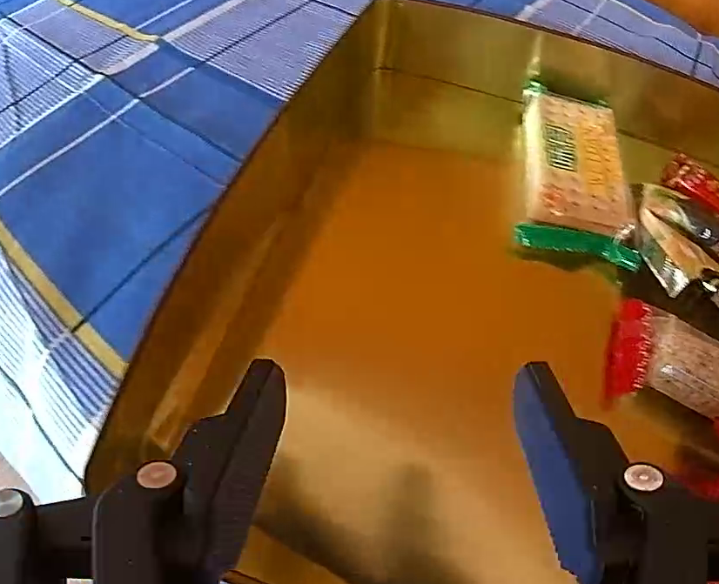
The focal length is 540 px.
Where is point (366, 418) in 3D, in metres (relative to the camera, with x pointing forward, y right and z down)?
(0.188, 0.002, 0.045)

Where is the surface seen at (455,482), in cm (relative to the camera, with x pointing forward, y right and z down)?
(17.7, 3.2, 6.7)

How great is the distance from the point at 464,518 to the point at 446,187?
150mm

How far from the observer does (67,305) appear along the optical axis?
198mm

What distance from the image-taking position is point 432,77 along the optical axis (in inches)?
11.42

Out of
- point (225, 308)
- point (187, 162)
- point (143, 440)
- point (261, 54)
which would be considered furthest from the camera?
point (261, 54)

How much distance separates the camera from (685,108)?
25.0cm

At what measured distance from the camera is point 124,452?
0.467ft

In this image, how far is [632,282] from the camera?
0.739ft

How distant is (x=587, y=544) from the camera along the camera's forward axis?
0.224ft

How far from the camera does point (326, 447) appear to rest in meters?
0.181

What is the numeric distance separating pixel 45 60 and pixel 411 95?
0.249 metres

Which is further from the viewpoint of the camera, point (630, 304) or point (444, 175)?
point (444, 175)

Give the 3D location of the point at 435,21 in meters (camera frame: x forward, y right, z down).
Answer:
(0.261, 0.040, -0.146)

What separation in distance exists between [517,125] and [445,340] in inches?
5.54

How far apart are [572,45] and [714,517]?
255mm

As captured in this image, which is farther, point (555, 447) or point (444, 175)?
point (444, 175)

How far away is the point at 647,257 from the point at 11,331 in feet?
0.909

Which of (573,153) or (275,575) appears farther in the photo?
(573,153)

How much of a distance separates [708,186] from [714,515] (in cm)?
23.0

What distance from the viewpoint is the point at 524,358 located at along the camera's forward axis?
0.204 meters

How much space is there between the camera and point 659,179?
0.855 feet

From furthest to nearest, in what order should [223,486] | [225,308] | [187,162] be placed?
[187,162] > [225,308] > [223,486]
